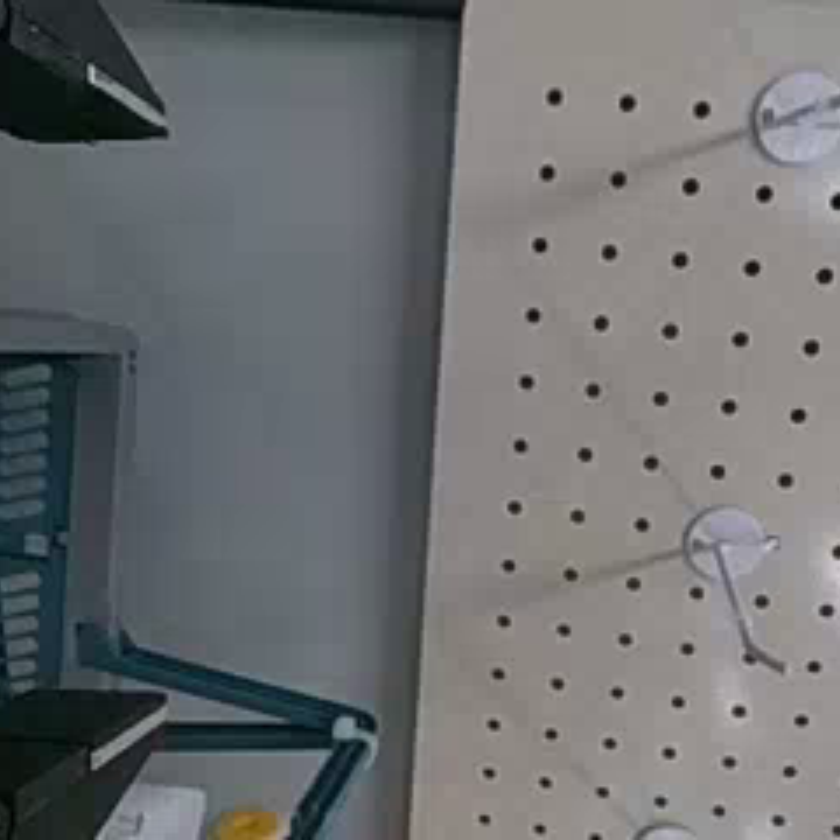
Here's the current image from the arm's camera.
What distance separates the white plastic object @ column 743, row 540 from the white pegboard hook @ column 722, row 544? 0.9 cm
